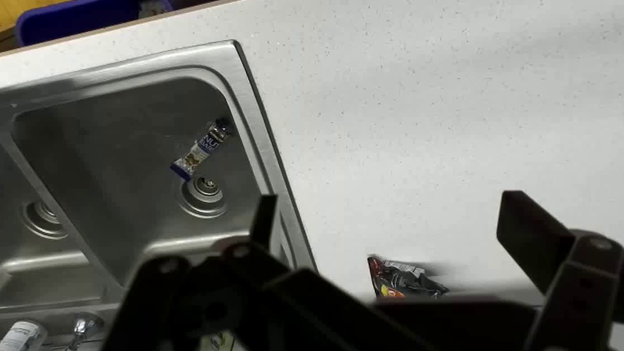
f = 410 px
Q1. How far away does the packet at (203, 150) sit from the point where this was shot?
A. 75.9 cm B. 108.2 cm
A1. A

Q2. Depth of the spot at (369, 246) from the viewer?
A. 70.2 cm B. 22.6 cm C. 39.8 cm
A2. A

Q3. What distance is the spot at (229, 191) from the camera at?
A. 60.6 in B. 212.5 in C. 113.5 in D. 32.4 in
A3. D

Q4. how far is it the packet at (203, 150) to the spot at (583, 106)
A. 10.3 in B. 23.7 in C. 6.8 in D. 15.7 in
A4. B

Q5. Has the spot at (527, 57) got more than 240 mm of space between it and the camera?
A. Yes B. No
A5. A

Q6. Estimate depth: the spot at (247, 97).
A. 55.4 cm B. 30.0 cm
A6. A

